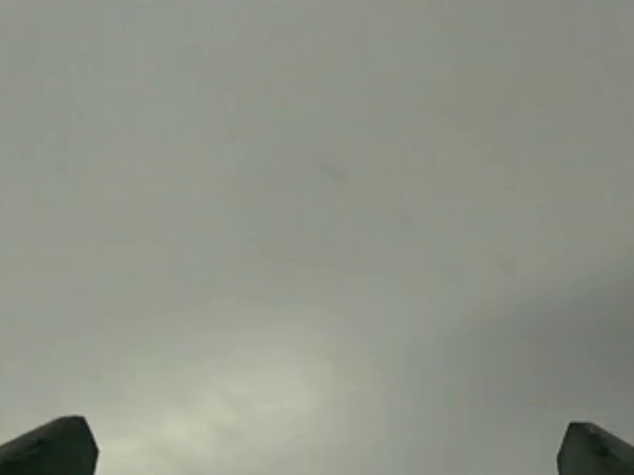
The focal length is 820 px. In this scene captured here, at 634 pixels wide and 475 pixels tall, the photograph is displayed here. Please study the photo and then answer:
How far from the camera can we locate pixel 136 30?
393 mm

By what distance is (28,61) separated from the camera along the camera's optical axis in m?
0.401

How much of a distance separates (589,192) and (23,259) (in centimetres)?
25.6

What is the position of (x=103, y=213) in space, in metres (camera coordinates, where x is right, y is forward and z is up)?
(-0.098, 0.383, 0.010)

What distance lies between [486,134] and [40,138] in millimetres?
205

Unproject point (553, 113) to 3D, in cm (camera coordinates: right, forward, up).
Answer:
(10.0, 35.1, 5.2)

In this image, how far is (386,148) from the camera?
362 millimetres

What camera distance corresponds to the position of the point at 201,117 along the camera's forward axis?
381 millimetres

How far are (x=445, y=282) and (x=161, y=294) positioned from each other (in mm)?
127

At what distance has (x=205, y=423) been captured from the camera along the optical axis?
0.361 m

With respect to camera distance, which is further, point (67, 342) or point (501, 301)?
point (67, 342)

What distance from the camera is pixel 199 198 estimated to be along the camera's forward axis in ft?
1.232

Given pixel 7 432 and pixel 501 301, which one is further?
pixel 7 432

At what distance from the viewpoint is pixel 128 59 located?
0.392 meters

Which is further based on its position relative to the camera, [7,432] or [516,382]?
[7,432]

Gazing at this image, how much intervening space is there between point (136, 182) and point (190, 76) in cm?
5.4

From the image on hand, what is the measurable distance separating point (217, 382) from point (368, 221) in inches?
3.83

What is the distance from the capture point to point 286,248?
1.196 feet

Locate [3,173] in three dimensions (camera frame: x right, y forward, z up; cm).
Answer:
(-14.7, 39.6, 2.9)

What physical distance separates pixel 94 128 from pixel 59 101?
2.2cm

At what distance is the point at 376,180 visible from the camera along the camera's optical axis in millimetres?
361
